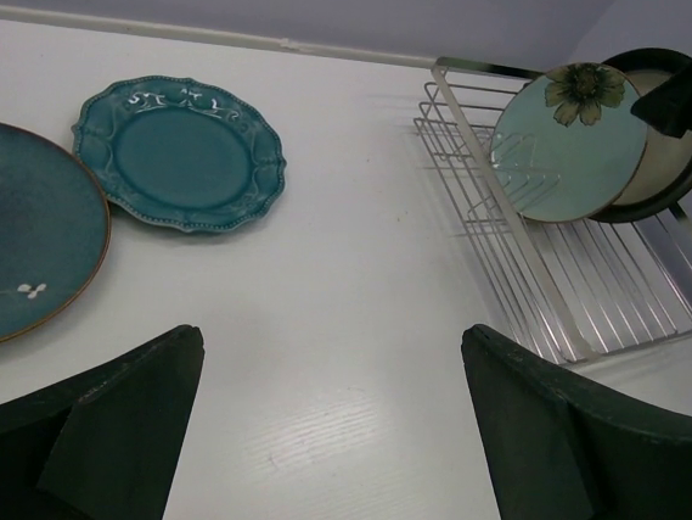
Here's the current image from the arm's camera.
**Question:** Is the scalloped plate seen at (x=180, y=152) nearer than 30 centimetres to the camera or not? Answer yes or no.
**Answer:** No

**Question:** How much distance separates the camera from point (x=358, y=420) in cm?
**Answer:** Its depth is about 41.9 centimetres.

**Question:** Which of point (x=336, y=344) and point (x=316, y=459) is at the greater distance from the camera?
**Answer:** Point (x=336, y=344) is the farther one.

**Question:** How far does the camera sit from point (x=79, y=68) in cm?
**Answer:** It's roughly 51.4 centimetres from the lens.

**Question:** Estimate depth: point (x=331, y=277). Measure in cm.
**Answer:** The camera is 49.0 centimetres from point (x=331, y=277).

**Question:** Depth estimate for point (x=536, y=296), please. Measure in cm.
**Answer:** 58.6 centimetres or so.

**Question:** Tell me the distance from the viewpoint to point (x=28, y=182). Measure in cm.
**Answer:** 40.9 centimetres, roughly.

